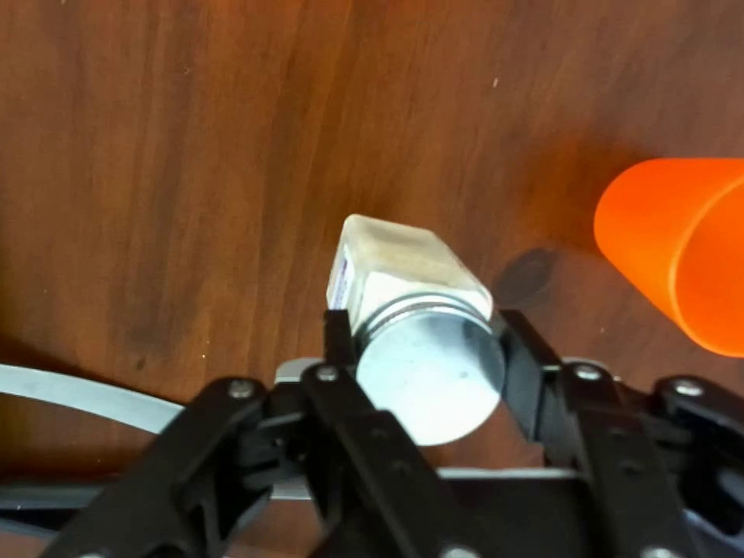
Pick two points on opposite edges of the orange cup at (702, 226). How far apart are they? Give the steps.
Real size: about 7.7 cm
Edges: (702, 158), (702, 347)
Size in pixels = 347 - 158 = 189 px
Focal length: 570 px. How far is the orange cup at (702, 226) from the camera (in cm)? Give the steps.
Distance = focal length * real size / size in pixels = 570 * 7.7 / 189 = 23.2 cm
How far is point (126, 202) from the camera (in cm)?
28.1
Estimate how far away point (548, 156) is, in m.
0.282
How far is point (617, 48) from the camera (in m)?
0.265
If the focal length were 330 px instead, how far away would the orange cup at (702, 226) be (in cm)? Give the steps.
Distance = focal length * real size / size in pixels = 330 * 7.7 / 189 = 13.4 cm
